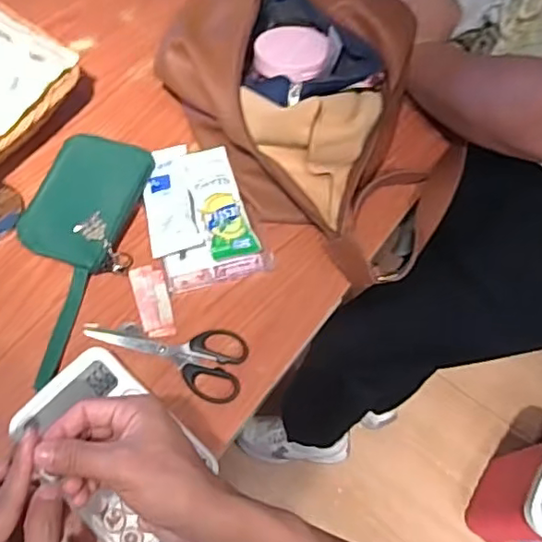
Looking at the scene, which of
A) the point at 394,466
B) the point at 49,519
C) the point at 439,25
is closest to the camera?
the point at 49,519

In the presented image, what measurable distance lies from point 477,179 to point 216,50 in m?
0.352

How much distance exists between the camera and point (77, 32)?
2.190ft

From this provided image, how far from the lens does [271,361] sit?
21.35 inches

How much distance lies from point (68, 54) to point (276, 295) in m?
0.319

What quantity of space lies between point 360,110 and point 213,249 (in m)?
0.182

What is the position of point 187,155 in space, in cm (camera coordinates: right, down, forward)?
(-9.1, -11.7, 59.4)

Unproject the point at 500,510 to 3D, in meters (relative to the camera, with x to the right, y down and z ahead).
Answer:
(0.502, 0.552, 1.445)

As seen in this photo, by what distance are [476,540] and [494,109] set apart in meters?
1.145

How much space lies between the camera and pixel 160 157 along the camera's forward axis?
59.3cm

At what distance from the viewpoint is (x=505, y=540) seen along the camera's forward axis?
1.411 m

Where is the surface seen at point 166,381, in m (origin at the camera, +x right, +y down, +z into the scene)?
(-0.098, 0.100, 0.510)

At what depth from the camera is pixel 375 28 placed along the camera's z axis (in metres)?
0.626

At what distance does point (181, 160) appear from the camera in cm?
58.8

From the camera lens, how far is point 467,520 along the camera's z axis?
146.7cm

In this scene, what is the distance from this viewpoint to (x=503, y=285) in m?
0.810

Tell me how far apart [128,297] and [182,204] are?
0.105 metres

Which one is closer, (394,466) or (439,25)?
(439,25)

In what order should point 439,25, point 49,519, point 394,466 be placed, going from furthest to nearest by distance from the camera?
point 394,466 → point 439,25 → point 49,519

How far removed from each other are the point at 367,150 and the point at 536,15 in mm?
225

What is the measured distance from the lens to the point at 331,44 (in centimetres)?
61.8

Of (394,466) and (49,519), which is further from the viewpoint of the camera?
(394,466)
